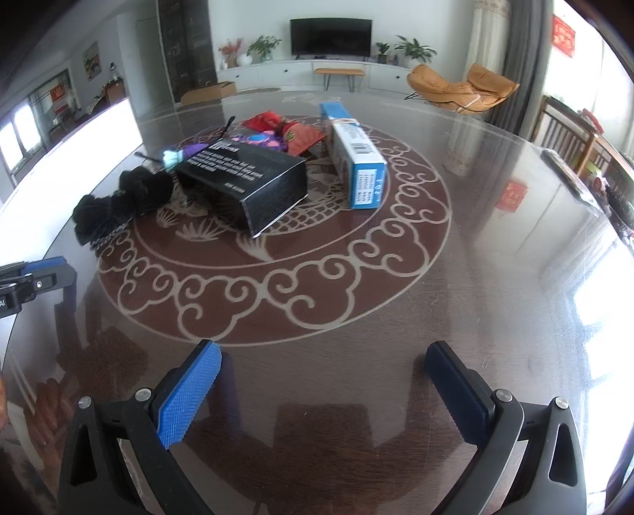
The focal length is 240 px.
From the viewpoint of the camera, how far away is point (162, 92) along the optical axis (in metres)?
2.586

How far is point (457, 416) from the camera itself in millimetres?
70

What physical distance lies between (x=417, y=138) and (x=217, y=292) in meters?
0.297

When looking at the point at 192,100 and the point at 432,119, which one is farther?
the point at 192,100

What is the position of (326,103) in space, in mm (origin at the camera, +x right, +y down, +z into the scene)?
(6, -180, 217)

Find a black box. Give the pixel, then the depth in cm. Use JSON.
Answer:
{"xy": [245, 178], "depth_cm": 14.3}

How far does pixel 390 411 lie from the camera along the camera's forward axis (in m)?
0.097

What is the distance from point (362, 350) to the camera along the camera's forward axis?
116 mm

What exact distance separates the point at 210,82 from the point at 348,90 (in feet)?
5.812

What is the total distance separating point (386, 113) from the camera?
0.327 m

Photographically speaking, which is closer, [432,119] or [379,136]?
[379,136]

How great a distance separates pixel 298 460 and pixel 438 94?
197.7cm

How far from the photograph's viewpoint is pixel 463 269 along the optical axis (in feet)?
0.471

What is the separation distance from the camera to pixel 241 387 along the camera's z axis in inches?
4.09

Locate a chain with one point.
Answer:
[109,238]

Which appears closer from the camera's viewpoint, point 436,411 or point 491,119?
point 436,411

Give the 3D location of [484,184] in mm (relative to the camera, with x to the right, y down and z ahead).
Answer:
(178, -95, 210)

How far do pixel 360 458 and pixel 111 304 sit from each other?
185 millimetres

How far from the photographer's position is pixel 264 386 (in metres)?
0.105
